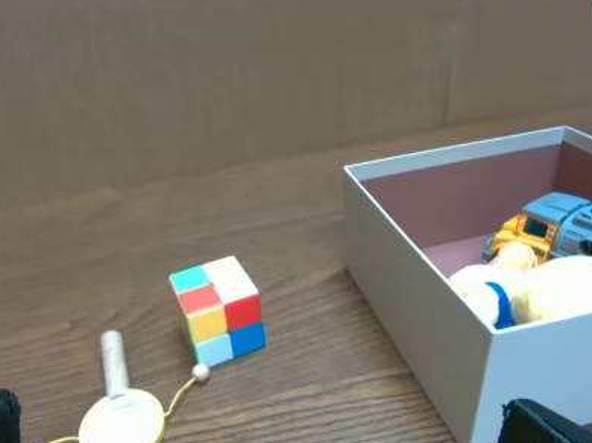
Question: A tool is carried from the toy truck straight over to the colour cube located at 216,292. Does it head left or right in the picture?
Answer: left

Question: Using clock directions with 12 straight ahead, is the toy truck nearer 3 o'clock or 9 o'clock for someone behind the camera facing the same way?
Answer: 3 o'clock

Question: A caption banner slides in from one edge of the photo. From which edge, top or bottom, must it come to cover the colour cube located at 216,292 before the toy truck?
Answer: bottom

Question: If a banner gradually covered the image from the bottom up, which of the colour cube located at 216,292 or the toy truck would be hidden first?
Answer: the colour cube

